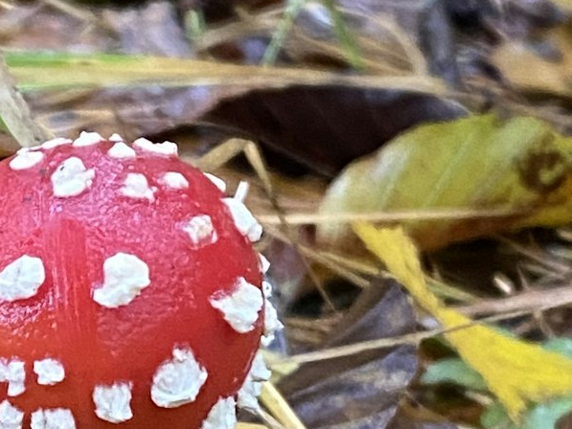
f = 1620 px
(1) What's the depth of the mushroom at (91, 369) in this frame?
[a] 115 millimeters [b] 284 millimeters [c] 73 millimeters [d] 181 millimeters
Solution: d
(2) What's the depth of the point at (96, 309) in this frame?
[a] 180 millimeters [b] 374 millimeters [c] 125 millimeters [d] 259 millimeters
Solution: a
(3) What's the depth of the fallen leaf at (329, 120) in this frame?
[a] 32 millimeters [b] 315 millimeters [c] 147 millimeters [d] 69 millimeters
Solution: b
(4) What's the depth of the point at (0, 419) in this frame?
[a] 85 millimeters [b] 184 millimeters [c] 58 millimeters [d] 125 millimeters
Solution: b
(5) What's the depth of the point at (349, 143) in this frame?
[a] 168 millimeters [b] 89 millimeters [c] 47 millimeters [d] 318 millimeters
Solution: d
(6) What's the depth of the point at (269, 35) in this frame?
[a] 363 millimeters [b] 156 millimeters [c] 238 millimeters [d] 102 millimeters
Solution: a
